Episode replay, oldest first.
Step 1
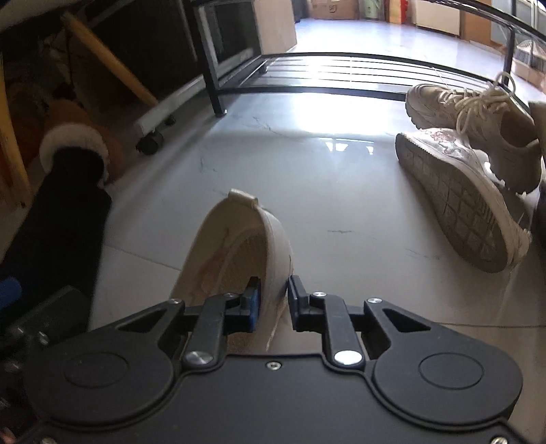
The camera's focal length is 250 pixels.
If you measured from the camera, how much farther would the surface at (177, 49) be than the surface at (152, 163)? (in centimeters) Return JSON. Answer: {"estimate_cm": 10.5}
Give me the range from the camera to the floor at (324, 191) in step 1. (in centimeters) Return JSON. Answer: {"estimate_cm": 30.8}
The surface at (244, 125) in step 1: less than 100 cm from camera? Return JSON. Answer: {"estimate": true}
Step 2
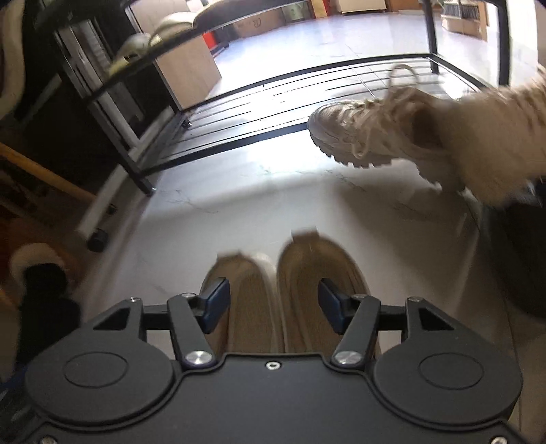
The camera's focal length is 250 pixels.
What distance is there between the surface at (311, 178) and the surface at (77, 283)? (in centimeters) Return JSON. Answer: {"estimate_cm": 50.8}
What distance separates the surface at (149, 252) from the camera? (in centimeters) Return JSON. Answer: {"estimate_cm": 39.5}
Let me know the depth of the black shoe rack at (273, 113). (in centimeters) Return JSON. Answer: {"estimate_cm": 56.4}
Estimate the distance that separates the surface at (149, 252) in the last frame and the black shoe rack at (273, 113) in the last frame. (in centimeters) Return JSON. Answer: {"estimate_cm": 41.0}
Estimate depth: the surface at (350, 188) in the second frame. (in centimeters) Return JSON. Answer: {"estimate_cm": 34.2}
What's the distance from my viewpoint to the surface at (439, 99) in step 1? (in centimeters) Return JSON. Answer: {"estimate_cm": 28.3}
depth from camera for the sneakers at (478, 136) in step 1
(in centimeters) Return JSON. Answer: {"estimate_cm": 24.4}
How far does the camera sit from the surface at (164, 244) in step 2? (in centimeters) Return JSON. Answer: {"estimate_cm": 39.5}
